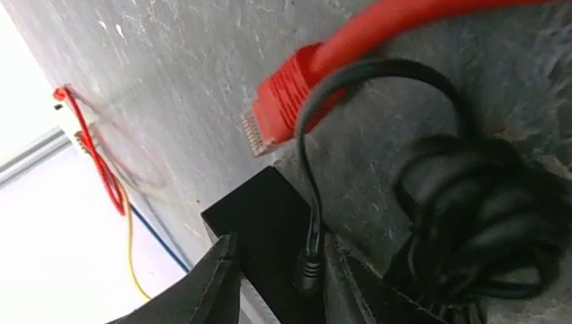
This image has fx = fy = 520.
Of the pair point 48,81 and the black plug near 307,270, the one farther out is point 48,81.
The distance separating point 485,125 and point 48,81 is roughly 0.764 metres.
Looking at point 161,157 and point 28,157, what sits nearer the lens is point 161,157.
Between point 421,129 and point 125,291, the one closer to the camera is point 421,129.
